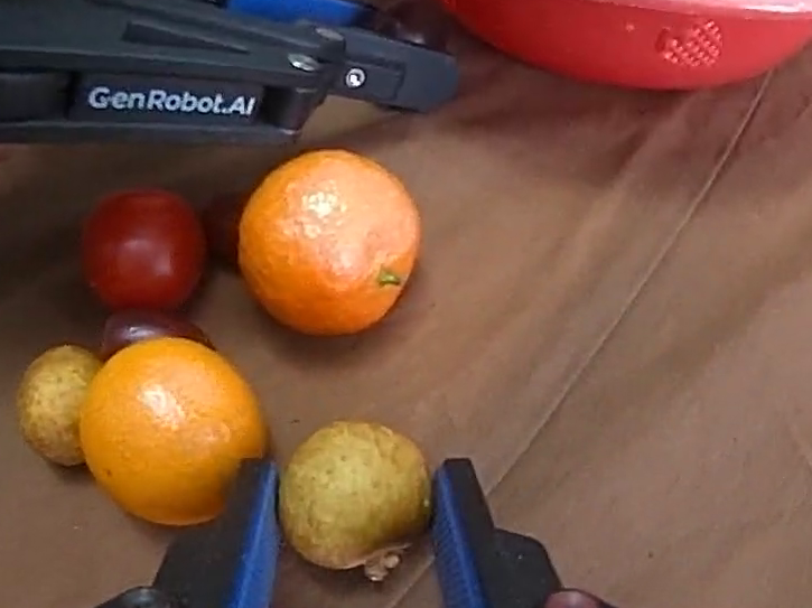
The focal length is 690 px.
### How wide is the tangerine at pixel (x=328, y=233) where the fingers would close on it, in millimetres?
37 mm

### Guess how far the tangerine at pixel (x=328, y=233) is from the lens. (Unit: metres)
0.134 m

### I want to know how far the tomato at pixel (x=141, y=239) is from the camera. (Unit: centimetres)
15.3 cm

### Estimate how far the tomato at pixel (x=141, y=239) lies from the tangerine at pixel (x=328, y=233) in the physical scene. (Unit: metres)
0.048 m

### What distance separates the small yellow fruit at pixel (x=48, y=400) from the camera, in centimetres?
13.6 cm

